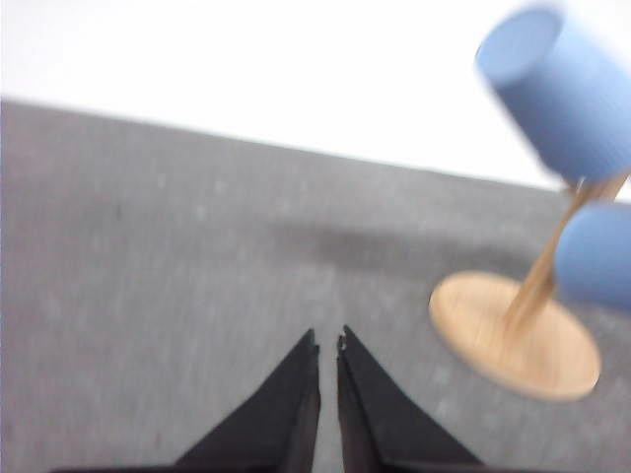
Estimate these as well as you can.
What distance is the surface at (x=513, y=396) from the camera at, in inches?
The depth is 13.9 in.
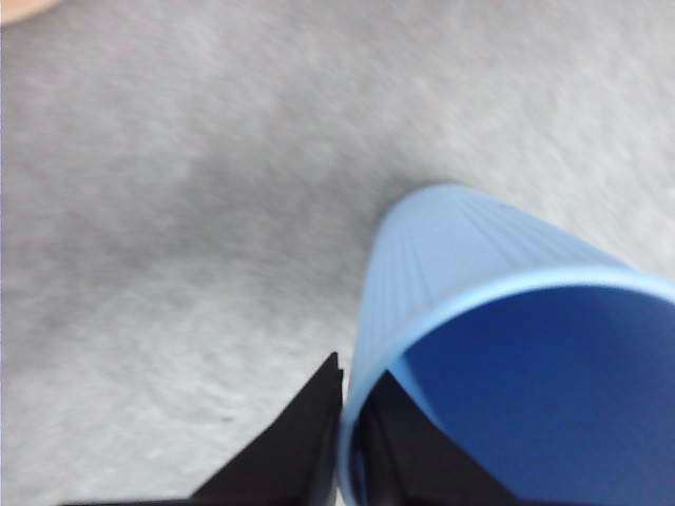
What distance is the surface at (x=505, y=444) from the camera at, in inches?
The depth is 5.7 in.
